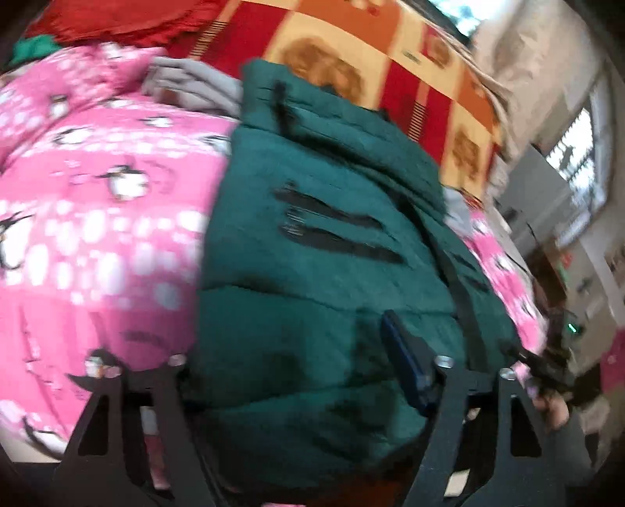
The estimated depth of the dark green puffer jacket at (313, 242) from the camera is 6.2 in.
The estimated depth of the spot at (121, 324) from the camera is 3.5 in.
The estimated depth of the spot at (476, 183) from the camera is 24.5 in.
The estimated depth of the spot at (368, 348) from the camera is 4.9 in.
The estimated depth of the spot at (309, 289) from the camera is 5.2 in.
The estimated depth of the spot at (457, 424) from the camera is 1.8 in.
